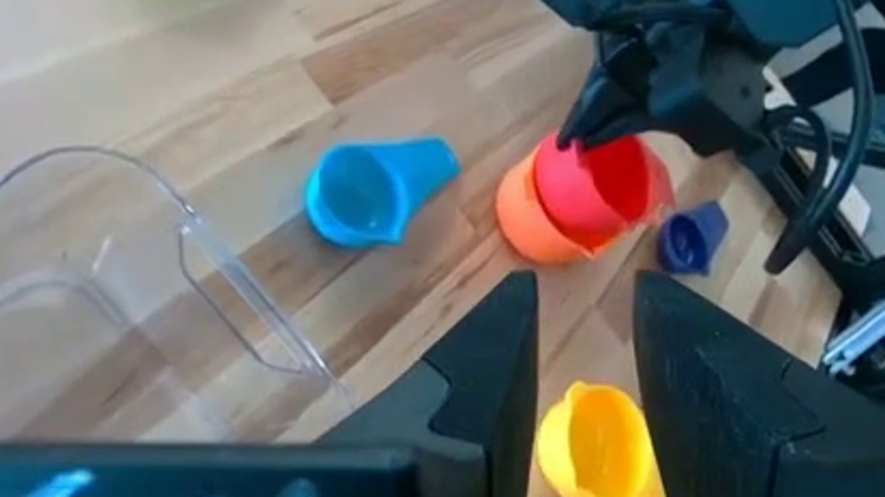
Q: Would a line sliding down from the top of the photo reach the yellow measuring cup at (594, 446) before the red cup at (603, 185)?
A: no
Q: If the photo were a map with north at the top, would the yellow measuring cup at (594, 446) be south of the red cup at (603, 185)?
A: yes
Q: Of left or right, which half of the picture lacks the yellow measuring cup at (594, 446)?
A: left
